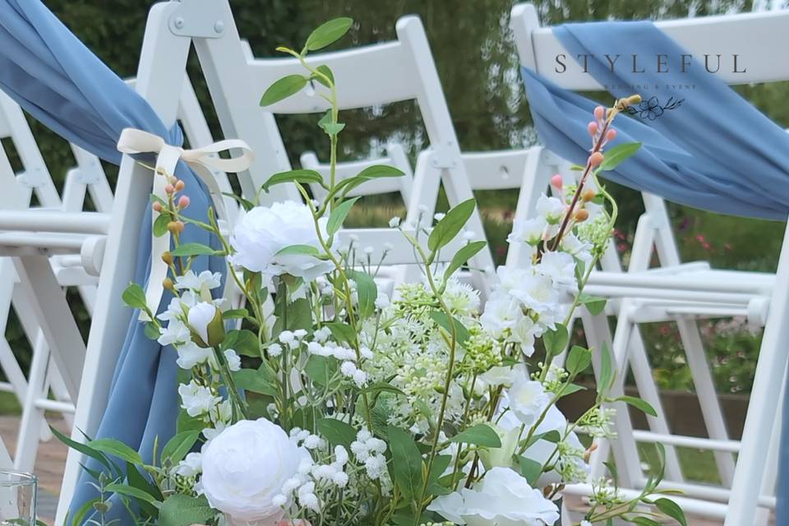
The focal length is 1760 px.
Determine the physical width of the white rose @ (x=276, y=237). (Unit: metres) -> approx. 0.08 m
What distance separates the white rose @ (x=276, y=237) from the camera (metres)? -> approx. 1.60 m
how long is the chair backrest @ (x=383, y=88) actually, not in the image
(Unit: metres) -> approx. 0.50 m
